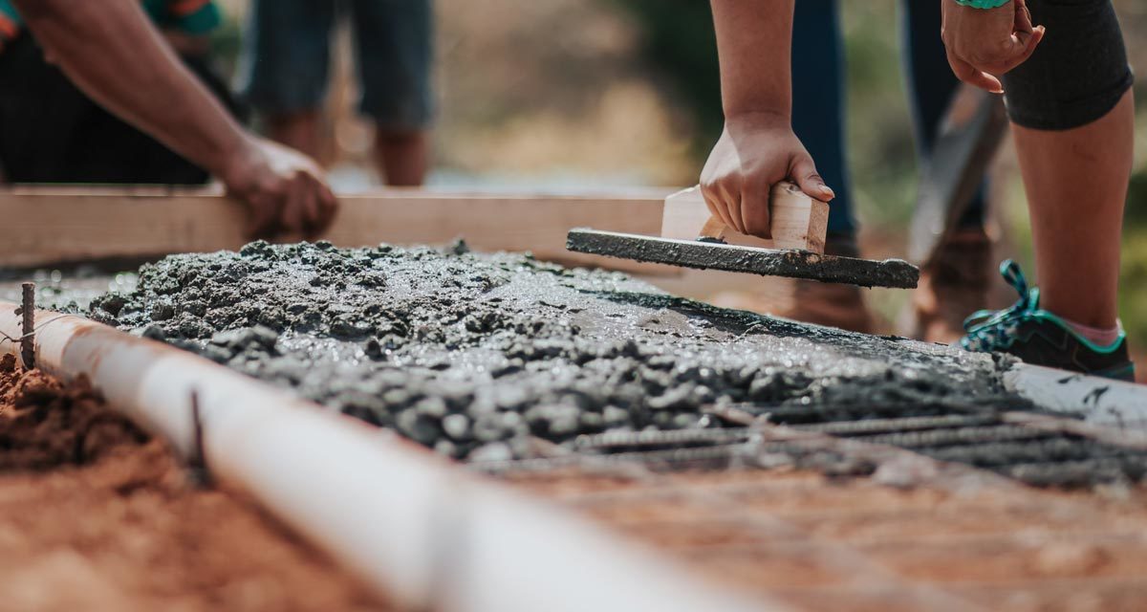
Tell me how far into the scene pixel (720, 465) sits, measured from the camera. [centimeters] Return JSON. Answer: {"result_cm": 129.4}
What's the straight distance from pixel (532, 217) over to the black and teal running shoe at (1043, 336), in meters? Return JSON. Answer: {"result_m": 0.984}
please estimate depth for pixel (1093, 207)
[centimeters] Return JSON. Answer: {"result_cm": 185.0}
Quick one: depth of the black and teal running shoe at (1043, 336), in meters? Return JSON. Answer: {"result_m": 1.821}
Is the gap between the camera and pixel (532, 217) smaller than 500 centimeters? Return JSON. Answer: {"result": true}
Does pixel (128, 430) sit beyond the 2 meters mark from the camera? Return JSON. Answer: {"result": false}
